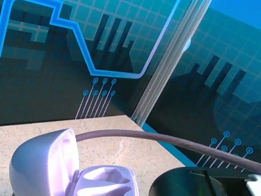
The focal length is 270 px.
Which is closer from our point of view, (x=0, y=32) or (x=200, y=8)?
(x=0, y=32)

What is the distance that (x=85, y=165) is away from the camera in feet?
1.954

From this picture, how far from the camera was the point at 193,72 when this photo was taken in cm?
86.5

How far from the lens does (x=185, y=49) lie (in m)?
0.880

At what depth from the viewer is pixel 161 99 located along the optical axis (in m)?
0.938

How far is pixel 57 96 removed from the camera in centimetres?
66.8

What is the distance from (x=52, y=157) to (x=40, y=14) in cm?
50.6

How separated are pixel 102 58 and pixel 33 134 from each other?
26.2 cm

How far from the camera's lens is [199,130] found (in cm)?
85.5

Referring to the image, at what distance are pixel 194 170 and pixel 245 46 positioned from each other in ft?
2.154

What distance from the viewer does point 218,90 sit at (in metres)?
0.820

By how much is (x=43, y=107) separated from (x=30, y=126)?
0.055 meters

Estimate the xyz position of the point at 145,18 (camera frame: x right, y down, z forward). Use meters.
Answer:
(0.037, -0.208, 0.745)

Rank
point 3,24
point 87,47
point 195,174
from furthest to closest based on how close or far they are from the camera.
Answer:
point 87,47 > point 3,24 > point 195,174

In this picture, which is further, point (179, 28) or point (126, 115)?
point (126, 115)

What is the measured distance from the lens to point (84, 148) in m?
0.651

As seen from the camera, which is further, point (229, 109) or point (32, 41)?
point (229, 109)

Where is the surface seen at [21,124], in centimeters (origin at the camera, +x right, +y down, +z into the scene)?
(-26.3, 6.2, 62.7)

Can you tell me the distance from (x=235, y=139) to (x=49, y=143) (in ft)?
2.574

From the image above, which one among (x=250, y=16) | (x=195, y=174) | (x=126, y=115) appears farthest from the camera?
(x=126, y=115)

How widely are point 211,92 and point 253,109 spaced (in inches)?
4.94

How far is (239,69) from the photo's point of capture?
30.84 inches

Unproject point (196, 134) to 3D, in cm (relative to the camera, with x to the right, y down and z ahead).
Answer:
(20.3, 11.3, 85.9)
